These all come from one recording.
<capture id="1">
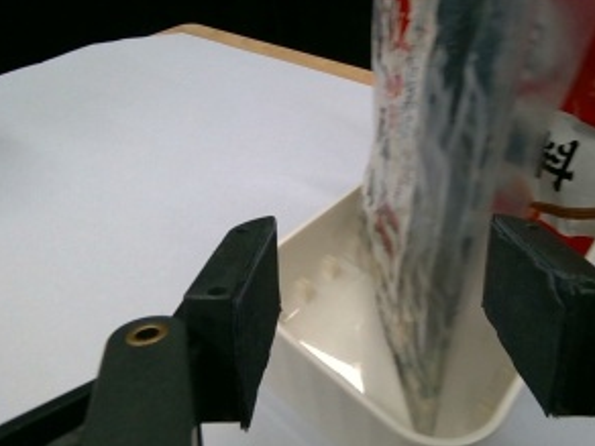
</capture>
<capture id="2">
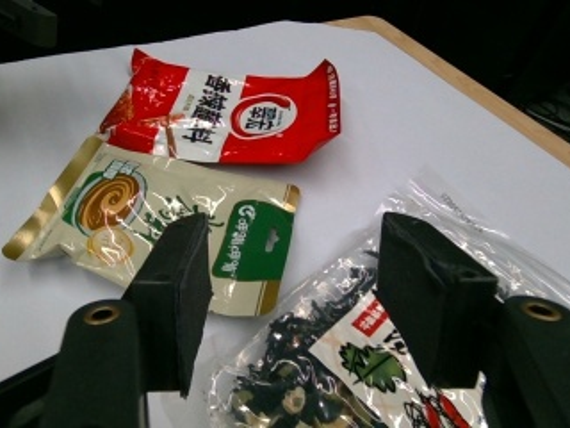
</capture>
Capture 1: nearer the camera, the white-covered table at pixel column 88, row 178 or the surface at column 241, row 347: The surface at column 241, row 347.
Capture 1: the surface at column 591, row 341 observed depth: 6.6 cm.
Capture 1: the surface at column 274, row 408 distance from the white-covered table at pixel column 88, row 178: 28.3 cm.
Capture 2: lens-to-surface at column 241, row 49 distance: 46.9 cm.
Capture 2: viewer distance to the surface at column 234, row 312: 23.3 cm.
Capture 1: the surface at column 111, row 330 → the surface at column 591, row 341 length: 27.7 cm.
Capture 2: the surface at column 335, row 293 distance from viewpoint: 24.8 cm.
